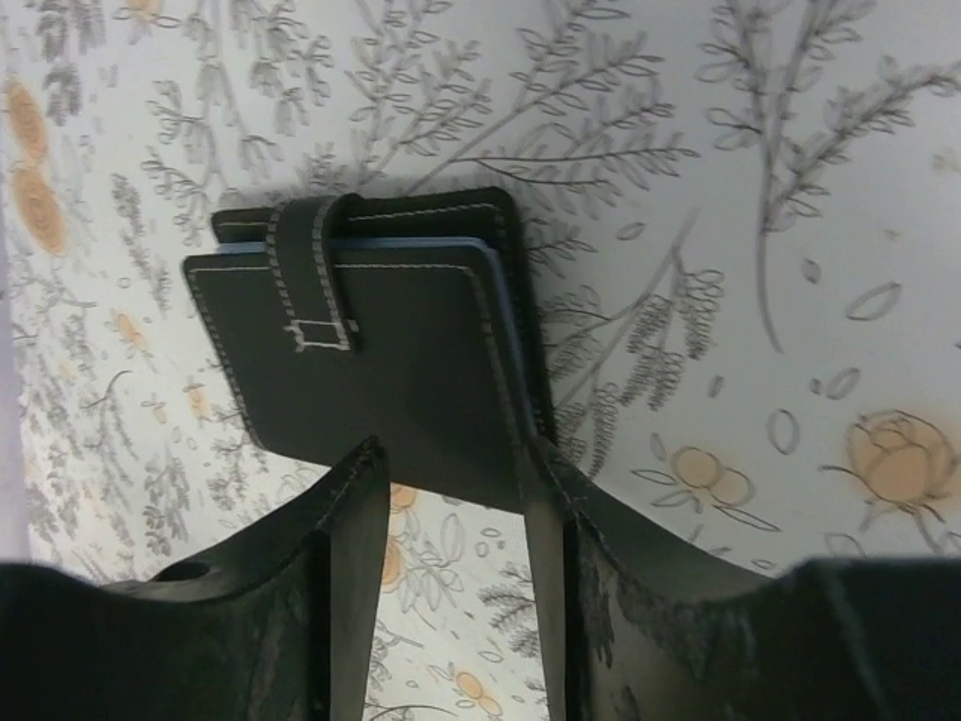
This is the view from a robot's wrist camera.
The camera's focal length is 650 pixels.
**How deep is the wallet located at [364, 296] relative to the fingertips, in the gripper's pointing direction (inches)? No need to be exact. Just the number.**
1

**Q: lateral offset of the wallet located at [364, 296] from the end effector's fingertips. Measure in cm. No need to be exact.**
2 to the left

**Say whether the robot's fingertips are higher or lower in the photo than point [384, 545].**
higher

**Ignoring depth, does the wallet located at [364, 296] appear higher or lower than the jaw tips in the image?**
higher

